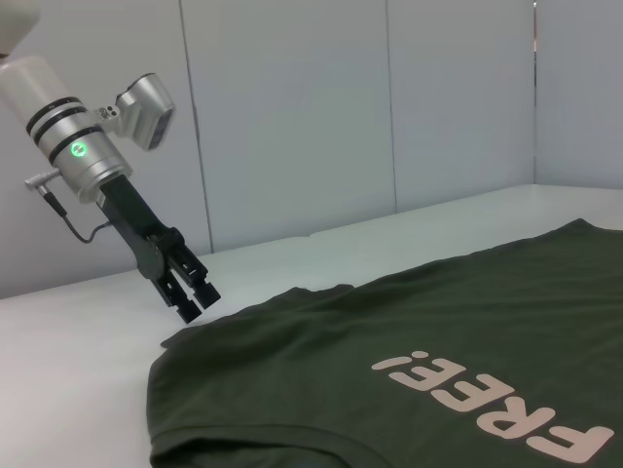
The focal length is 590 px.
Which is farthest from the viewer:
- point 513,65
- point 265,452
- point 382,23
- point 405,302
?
point 513,65

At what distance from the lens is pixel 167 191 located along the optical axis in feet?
2.986

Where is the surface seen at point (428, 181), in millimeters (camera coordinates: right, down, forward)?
(225, -111, 1191)

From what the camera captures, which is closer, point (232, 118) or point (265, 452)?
point (265, 452)

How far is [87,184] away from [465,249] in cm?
50.6

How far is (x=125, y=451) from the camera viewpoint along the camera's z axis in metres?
0.387

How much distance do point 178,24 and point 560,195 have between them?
30.49 inches

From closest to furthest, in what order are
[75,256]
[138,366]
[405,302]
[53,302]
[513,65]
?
[138,366] < [405,302] < [53,302] < [75,256] < [513,65]

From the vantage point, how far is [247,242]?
99.0 cm

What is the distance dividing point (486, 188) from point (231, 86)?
618 mm

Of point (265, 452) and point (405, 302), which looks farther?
point (405, 302)

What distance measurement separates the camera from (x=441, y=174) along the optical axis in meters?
1.206

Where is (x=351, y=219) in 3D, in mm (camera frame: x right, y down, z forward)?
(65, -31, 1100)

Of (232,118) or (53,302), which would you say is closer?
(53,302)

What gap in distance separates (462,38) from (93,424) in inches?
40.47

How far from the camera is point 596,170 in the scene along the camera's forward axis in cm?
121.5

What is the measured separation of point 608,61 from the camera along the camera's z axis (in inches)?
45.43

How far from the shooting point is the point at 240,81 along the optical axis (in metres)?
0.951

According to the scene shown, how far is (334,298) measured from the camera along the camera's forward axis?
0.596 metres

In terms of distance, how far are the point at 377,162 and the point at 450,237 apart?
0.271 metres

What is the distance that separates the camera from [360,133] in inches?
42.76

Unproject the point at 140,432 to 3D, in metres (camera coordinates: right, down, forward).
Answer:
(-0.122, 0.135, 0.411)

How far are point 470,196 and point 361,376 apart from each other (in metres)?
0.870
